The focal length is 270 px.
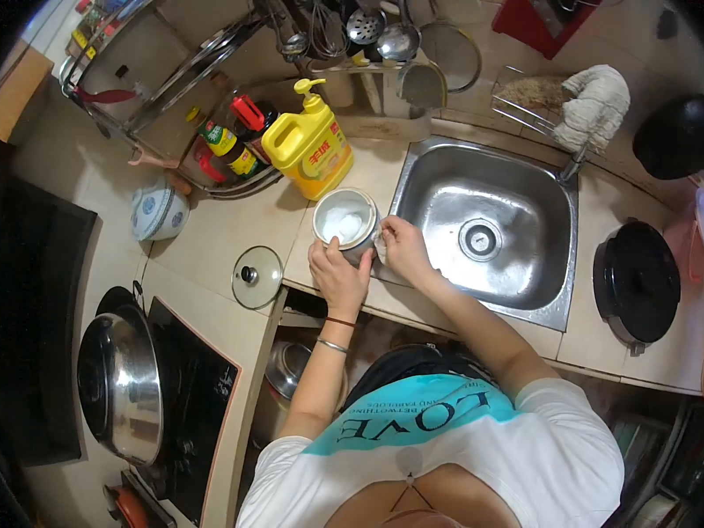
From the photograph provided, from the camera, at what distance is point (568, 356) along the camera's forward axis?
0.370 m

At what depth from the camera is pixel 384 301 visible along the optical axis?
50.5cm

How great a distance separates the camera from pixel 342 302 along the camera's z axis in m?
0.437

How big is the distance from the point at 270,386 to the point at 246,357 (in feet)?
2.092

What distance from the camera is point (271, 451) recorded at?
0.277m

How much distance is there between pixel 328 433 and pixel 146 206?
730 millimetres

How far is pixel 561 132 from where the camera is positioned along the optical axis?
21.0cm

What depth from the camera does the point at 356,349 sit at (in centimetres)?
143.0

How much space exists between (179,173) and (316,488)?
28.43 inches

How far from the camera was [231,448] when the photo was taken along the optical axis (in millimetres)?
515

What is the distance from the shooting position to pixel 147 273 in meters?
0.748

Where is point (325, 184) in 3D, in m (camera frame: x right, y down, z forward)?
(-0.055, -0.167, 0.551)

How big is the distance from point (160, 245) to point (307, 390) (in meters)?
0.738

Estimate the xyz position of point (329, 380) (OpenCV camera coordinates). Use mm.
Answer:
(-37, 187, 407)

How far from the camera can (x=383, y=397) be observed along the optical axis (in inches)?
13.22

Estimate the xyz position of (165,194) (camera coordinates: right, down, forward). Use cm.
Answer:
(-51.5, -19.7, 59.8)

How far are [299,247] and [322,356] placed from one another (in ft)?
0.873
